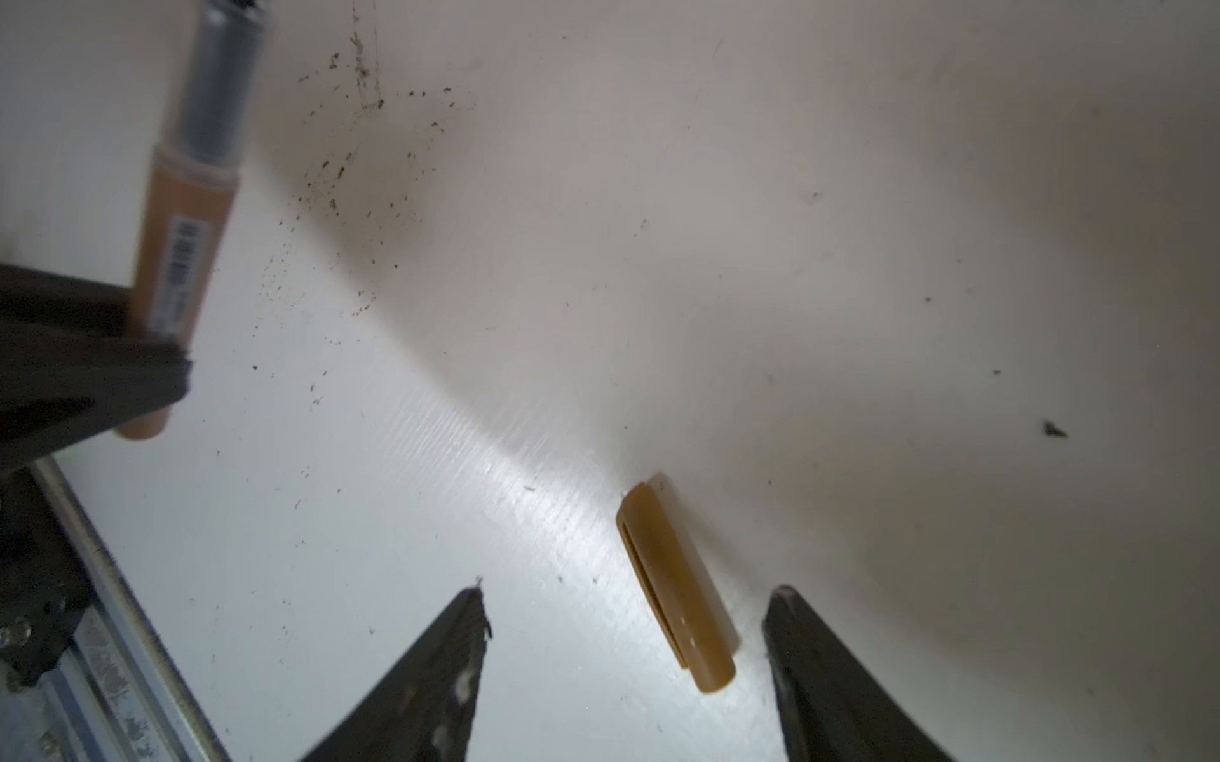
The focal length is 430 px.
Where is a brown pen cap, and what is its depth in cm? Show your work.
Location: (650, 538)
Edge pixels: (649, 600), (696, 578)
Size in the image = sqrt((696 - 649)^2 + (600 - 578)^2) = 52 px
Physical size: about 1.7 cm
Distance from the camera = focal length * physical size / size in the image = 430 * 1.7 / 52 = 14.1 cm
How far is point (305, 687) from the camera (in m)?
0.180
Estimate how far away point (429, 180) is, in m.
0.175
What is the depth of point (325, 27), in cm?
19.7
